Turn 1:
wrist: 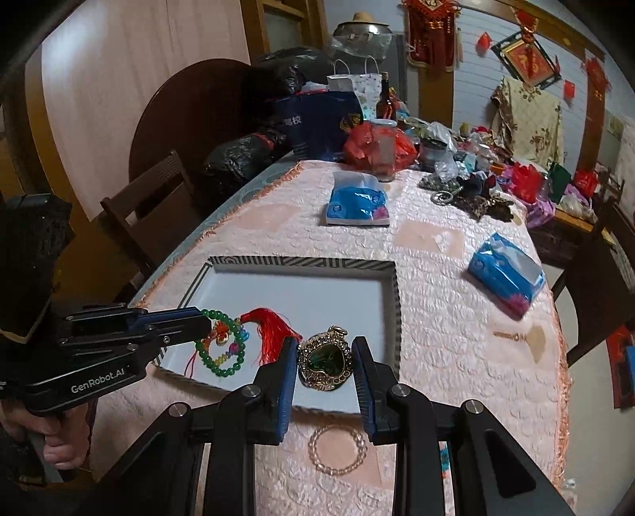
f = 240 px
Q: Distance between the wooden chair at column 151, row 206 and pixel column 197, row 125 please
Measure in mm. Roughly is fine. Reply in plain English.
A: About 467 millimeters apart.
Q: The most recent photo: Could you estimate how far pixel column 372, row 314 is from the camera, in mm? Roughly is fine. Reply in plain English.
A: Pixel column 372, row 314 sits about 341 millimeters away.
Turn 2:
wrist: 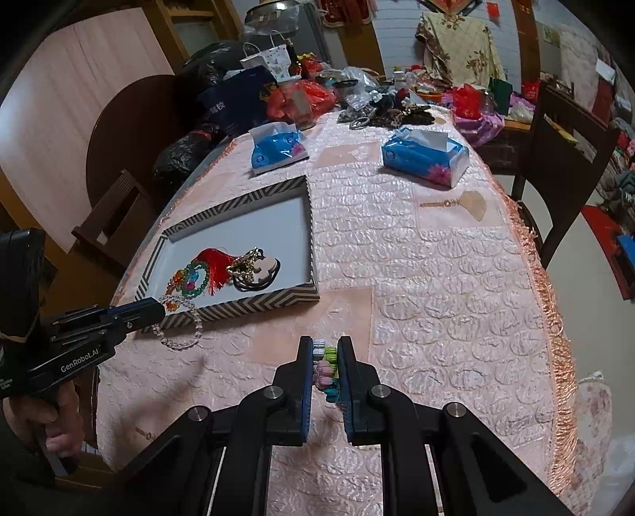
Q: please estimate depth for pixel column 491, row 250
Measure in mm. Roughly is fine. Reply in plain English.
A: Roughly 252 millimeters from the viewpoint.
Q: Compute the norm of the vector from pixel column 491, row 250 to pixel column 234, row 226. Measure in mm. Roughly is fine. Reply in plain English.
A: Estimated: 412 millimeters.
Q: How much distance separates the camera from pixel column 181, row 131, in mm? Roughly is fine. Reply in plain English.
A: Depth: 1065 millimeters.
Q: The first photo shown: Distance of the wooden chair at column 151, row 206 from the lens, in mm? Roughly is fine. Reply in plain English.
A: Maybe 755 millimeters.
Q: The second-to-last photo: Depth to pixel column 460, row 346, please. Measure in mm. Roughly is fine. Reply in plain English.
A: About 289 millimeters from the camera.
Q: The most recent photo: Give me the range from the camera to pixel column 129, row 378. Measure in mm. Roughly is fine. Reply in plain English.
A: The camera is 293 millimeters from pixel column 129, row 378.
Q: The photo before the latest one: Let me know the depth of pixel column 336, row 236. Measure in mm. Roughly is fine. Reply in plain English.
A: It's roughly 479 millimeters from the lens.
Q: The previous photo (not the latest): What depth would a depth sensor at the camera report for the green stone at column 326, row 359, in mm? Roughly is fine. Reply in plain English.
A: Around 113 millimeters.
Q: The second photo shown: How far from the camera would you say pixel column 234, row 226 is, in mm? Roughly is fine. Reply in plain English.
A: It's about 417 millimeters away.
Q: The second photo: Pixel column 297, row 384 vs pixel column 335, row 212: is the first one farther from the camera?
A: Nope
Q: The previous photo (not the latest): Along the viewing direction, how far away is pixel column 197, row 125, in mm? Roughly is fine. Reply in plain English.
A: About 871 millimeters.
